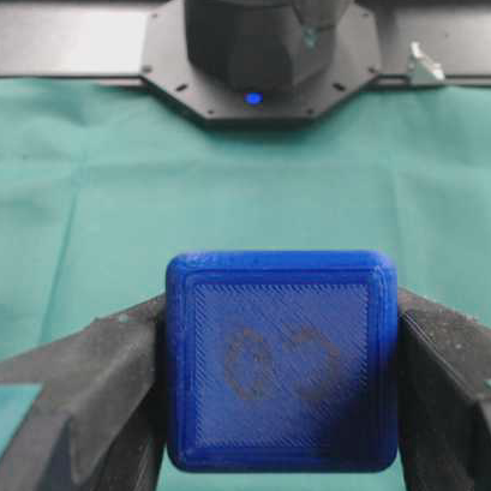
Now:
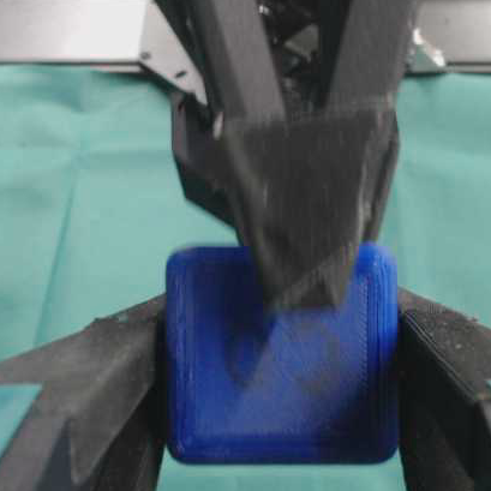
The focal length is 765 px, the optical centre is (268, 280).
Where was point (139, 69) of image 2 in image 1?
[141, 82]
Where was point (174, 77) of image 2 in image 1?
[175, 90]
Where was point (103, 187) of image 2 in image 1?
[105, 199]
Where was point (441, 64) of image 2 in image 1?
[440, 77]
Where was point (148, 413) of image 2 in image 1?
on the gripper
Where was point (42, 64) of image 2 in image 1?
[44, 77]
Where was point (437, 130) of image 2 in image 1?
[437, 142]
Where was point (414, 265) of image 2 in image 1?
[415, 276]
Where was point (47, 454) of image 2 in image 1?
on the gripper
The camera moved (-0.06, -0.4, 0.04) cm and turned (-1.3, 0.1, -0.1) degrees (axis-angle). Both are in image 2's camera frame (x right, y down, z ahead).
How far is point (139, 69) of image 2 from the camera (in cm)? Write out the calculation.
Match in image 1: (141, 82)
Lens distortion: small
With the camera's turn undone = (141, 82) rotated by (1.3, -0.1, 0.1) degrees = (139, 63)
Shift in y = 63 - 69 = -6 px, too small to triangulate
Depth: about 61.2 cm
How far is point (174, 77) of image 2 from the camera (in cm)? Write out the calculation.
Match in image 1: (175, 90)
Lens distortion: small
With the camera's turn undone = (175, 90) rotated by (1.3, -0.1, 0.1) degrees = (173, 71)
Shift in y = 71 - 77 = -6 px, too small to triangulate
Depth: about 58.8 cm
